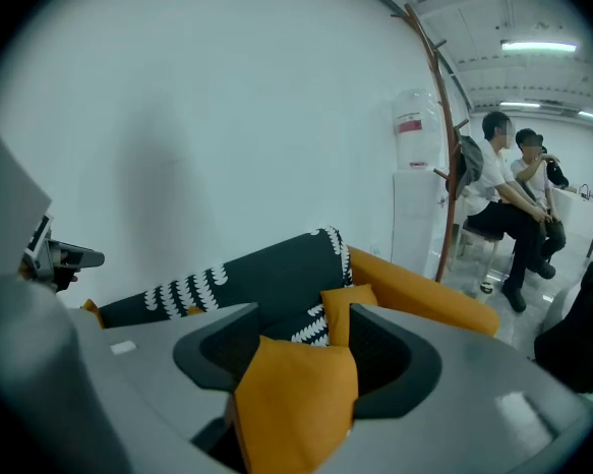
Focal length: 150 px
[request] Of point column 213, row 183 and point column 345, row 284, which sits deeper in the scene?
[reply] point column 345, row 284
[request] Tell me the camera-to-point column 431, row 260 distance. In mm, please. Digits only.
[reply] 810
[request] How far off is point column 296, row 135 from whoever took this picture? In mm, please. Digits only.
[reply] 510
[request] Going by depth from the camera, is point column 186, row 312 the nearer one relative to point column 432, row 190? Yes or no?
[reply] yes
